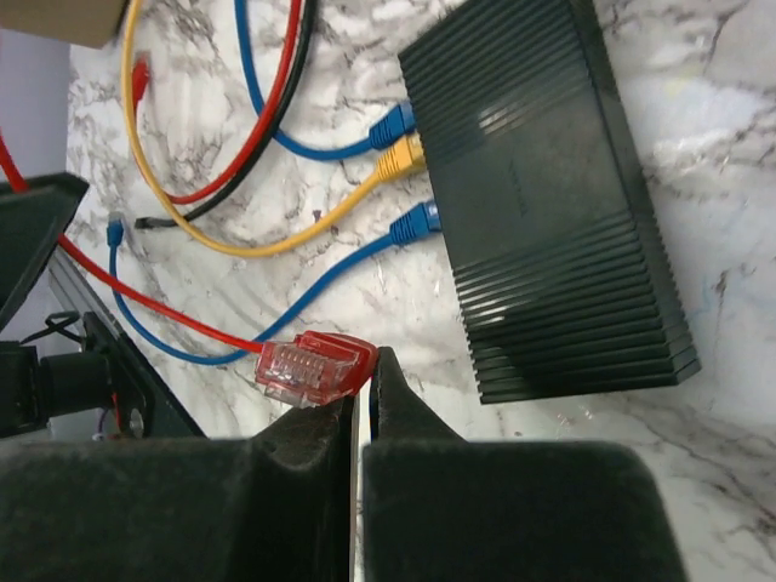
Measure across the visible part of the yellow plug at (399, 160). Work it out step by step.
Real size ≈ 1.3 cm
Opposite edges: (394, 145), (405, 174)
Size in pixels = √((405 − 394)² + (174 − 145)²) = 31 px
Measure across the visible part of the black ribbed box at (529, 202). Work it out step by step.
Real size ≈ 6.7 cm
Opposite edges: (443, 223), (642, 175)
Size in pixels = √((642 − 443)² + (223 − 175)²) = 205 px
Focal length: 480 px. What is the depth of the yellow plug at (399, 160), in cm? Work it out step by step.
Distance from the camera = focal length × real size / size in pixels = 480 × 1.3 / 31 = 20.1 cm
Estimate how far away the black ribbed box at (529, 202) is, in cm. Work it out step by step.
Distance from the camera = focal length × real size / size in pixels = 480 × 6.7 / 205 = 15.7 cm
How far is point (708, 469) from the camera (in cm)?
14.7
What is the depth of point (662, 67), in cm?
14.8
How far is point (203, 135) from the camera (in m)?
0.353
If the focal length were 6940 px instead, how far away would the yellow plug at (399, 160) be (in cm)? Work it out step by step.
Distance from the camera = focal length × real size / size in pixels = 6940 × 1.3 / 31 = 291.0 cm
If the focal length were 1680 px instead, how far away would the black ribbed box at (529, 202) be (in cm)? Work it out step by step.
Distance from the camera = focal length × real size / size in pixels = 1680 × 6.7 / 205 = 54.9 cm
